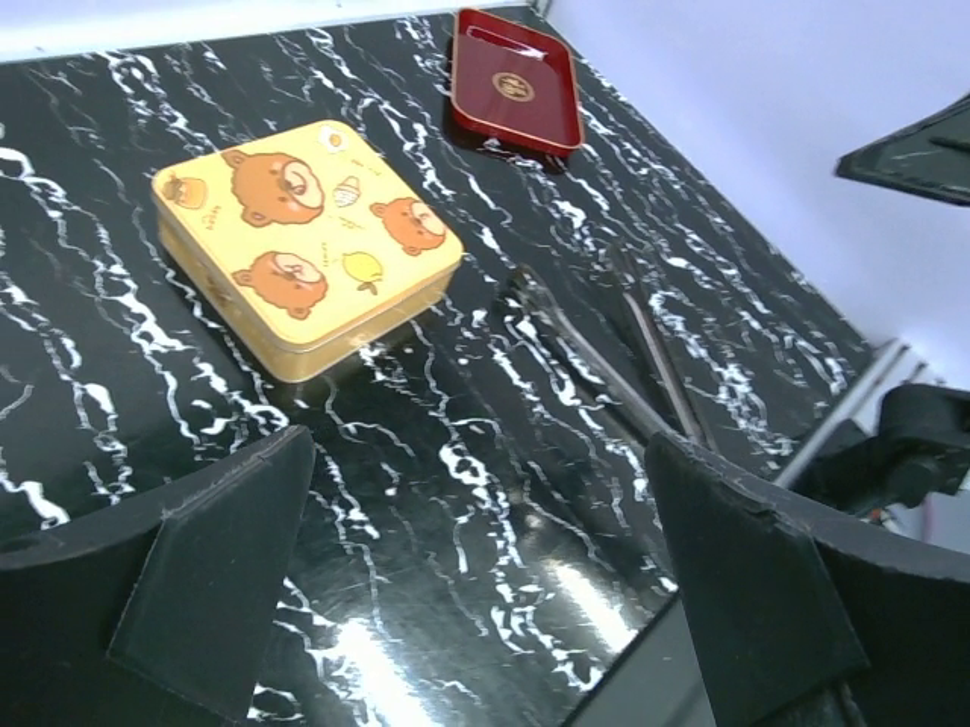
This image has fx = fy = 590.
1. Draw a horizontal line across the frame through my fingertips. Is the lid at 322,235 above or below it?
above
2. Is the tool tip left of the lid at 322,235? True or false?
false
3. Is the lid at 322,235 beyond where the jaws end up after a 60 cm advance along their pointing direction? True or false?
false
